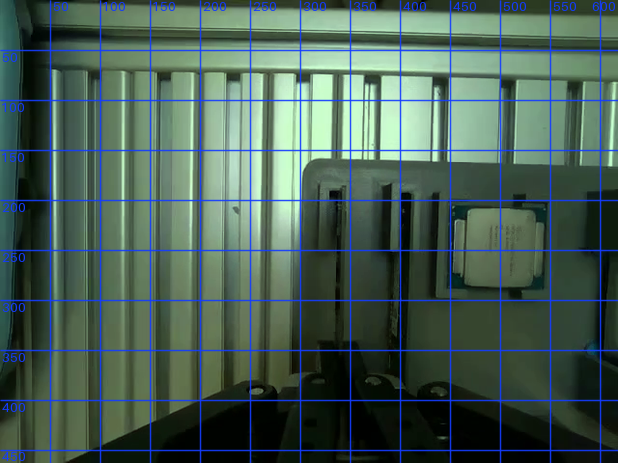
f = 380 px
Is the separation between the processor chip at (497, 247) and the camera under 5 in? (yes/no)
no
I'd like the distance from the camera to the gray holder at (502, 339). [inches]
8.5 in
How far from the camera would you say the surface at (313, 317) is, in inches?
8.5 in
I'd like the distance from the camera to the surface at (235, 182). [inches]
8.8 in
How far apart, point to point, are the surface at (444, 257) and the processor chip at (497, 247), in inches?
1.1 in
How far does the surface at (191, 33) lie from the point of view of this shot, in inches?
8.6 in
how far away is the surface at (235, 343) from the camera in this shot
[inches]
8.9 in
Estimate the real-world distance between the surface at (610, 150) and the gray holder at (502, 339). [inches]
5.1 in
